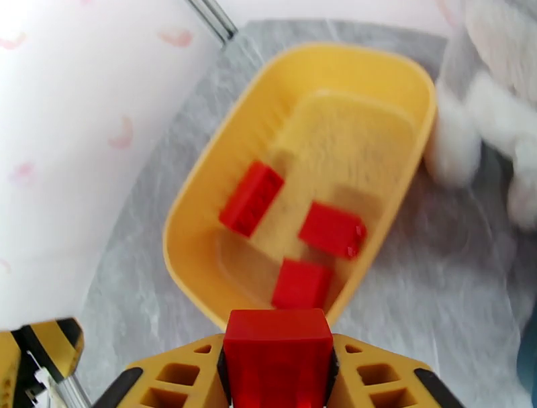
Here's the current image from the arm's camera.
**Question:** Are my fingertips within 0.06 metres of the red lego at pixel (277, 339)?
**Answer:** yes

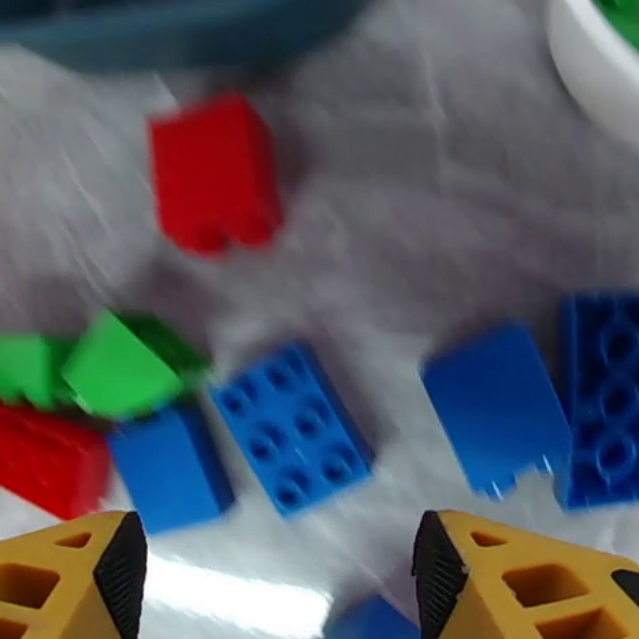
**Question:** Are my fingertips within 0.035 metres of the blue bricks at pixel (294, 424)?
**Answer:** no

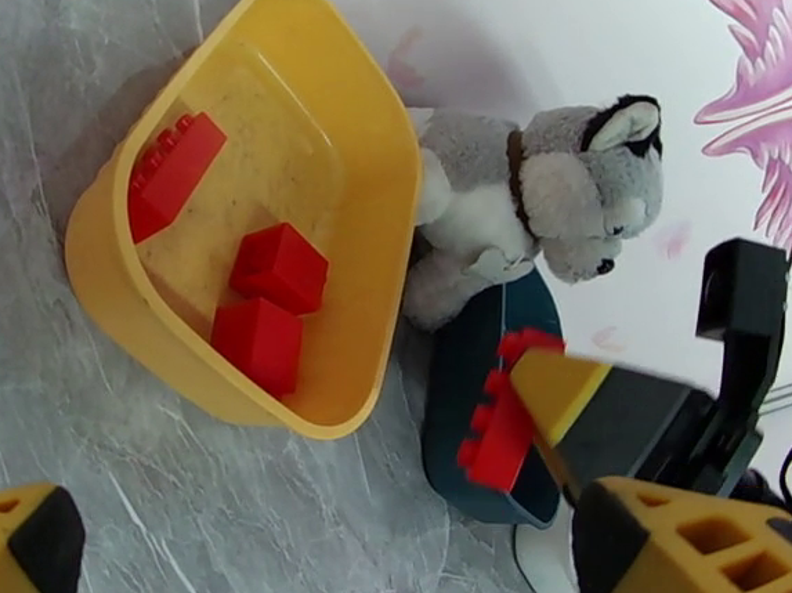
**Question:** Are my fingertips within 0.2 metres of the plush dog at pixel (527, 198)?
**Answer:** no

